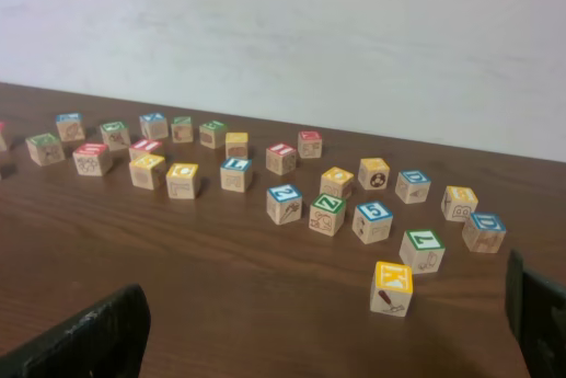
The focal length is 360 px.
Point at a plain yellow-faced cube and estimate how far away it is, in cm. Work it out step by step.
Position in the image: (148, 168)
Opposite edges: (147, 155), (147, 189)
Span in the image = 189 - 155 = 34 px
True span ~ 4.1 cm
Depth = focal length * true span / span in the image = 360 * 4.1 / 34 = 43.4 cm
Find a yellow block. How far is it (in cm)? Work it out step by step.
Position in the image: (393, 274)
Opposite edges: (376, 274), (410, 280)
Span in the image = sqrt((410 - 376)**2 + (280 - 274)**2) = 35 px
True span ~ 2.9 cm
Depth = focal length * true span / span in the image = 360 * 2.9 / 35 = 29.8 cm
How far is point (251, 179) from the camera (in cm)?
45.0
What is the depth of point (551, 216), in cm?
44.7
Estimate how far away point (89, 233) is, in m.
0.35
